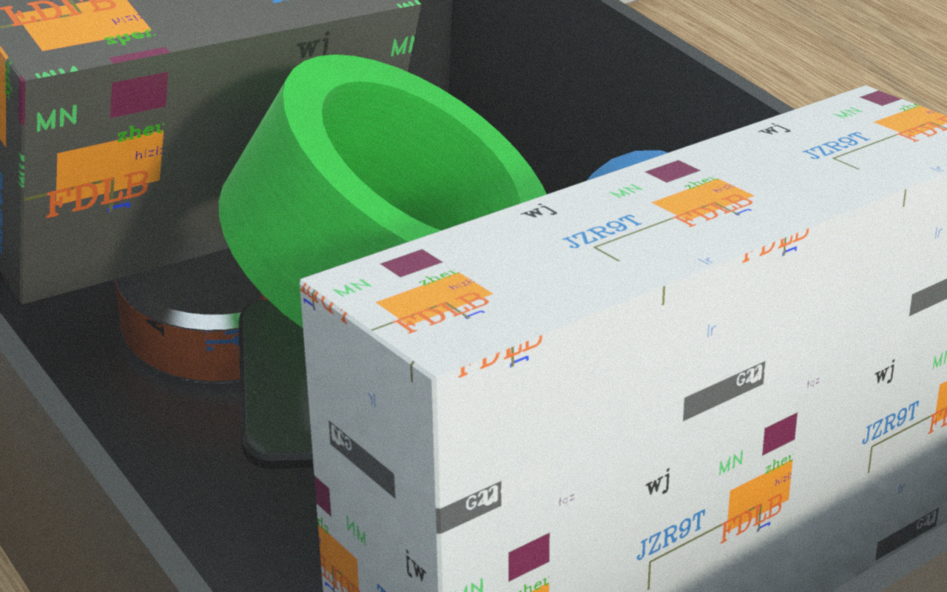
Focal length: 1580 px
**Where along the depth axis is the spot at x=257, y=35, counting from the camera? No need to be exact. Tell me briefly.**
Depth: 55 centimeters.

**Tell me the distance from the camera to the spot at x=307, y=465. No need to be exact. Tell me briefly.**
Approximately 53 centimeters.

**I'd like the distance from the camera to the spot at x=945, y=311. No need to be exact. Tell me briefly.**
It's 48 centimeters away.

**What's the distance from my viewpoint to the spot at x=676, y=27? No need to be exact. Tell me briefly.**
Looks like 89 centimeters.

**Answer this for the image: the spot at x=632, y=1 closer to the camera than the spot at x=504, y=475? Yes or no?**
no

